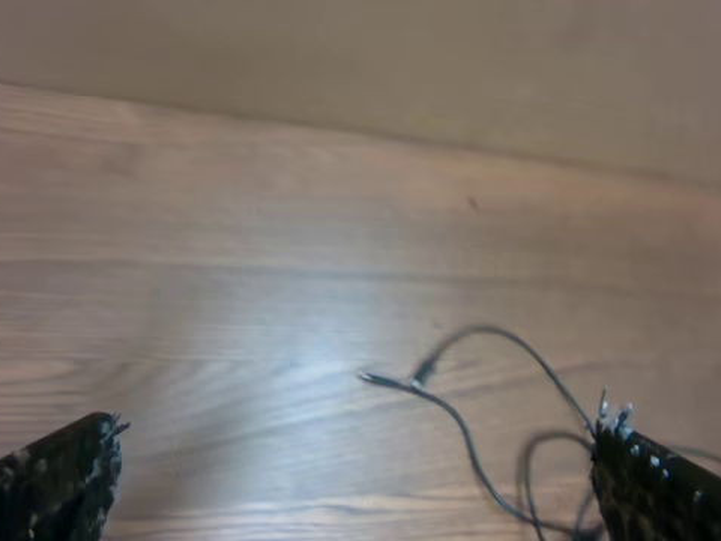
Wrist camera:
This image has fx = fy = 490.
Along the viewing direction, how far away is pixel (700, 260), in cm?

Looks like 66.1 centimetres.

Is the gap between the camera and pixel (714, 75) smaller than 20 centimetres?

No.

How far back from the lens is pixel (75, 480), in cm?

Pixel (75, 480) sits about 8.1 centimetres away.

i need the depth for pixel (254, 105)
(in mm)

Roughly 499 millimetres from the viewpoint.

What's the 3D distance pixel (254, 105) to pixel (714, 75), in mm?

They're about 467 millimetres apart.

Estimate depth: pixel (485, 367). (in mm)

The depth is 515 millimetres.

